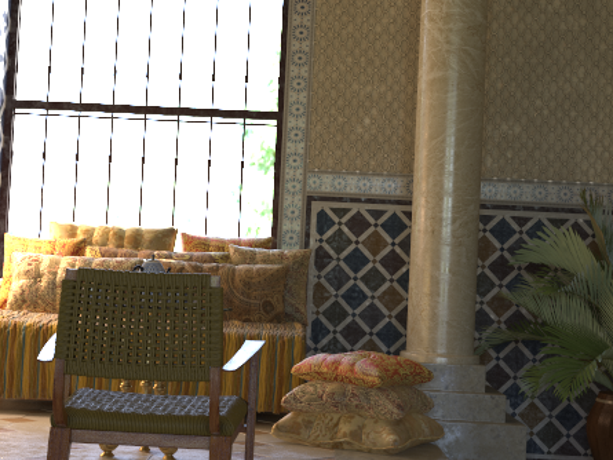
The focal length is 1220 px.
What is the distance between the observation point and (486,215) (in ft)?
36.6

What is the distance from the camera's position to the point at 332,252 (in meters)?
11.1

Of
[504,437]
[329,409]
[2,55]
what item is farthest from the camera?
[2,55]

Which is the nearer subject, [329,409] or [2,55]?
[329,409]

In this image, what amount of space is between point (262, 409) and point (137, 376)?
16.9 ft

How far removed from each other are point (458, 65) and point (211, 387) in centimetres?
614

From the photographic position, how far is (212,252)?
35.2 feet

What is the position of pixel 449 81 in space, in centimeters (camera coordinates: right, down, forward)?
(120, -125, 1027)

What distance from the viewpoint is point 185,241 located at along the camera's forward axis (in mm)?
11000

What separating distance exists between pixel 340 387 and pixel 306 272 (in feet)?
6.97

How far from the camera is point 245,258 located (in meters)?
10.7

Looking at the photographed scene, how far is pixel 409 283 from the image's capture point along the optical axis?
10.5m

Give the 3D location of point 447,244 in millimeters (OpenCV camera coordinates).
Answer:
(1170, 119, 10213)

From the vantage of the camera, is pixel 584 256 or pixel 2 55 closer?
pixel 584 256

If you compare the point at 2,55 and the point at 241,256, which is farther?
the point at 2,55

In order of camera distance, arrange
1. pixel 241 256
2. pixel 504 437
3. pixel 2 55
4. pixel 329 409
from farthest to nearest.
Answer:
pixel 2 55, pixel 241 256, pixel 504 437, pixel 329 409

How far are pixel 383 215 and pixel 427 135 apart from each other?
3.61ft

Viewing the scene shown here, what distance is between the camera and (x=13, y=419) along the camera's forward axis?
9318 millimetres

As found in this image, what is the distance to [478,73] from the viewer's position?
34.0ft

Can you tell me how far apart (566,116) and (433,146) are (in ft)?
5.35

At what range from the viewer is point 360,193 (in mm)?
11156

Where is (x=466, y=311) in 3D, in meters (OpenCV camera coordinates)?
(1.33, 0.68, 10.26)

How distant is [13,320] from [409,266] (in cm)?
335
